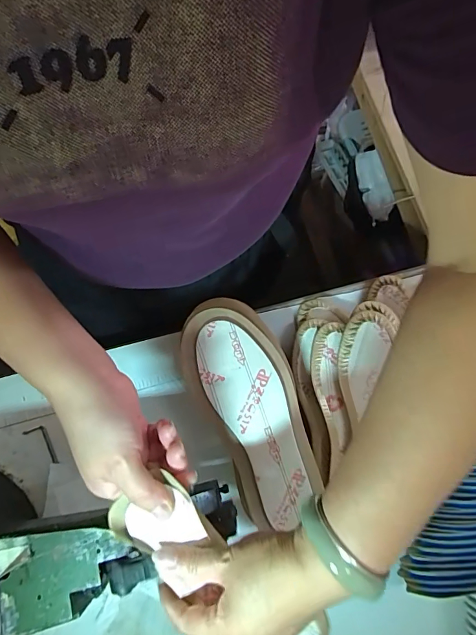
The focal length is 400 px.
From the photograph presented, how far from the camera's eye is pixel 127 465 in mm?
286

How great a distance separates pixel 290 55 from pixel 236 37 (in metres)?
0.03

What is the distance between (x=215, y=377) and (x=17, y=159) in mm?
297

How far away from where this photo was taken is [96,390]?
298 mm

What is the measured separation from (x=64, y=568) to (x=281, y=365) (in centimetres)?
26.7

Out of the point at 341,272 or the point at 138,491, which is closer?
the point at 138,491

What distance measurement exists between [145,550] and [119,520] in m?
0.03

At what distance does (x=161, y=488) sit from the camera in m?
0.30

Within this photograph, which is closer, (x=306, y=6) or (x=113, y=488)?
(x=306, y=6)

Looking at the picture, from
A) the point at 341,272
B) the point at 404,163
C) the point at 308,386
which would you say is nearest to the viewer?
the point at 308,386

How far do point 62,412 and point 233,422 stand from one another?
0.18m

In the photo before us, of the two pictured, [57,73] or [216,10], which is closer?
[216,10]

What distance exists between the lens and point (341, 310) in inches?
21.47

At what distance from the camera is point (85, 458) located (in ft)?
0.94

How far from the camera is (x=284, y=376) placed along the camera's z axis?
1.437 feet

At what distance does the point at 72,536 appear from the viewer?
1.046 ft

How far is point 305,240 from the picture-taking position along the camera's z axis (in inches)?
51.47

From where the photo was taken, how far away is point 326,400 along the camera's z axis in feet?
1.56

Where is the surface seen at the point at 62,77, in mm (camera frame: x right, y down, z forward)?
(-73, -99, 167)

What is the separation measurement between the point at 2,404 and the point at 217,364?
0.30m

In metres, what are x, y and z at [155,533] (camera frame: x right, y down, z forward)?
(-0.064, 0.168, 0.311)

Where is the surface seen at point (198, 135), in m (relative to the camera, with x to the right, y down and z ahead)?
(-0.018, -0.081, 0.179)

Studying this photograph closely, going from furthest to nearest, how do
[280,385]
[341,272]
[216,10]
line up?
[341,272] > [280,385] > [216,10]
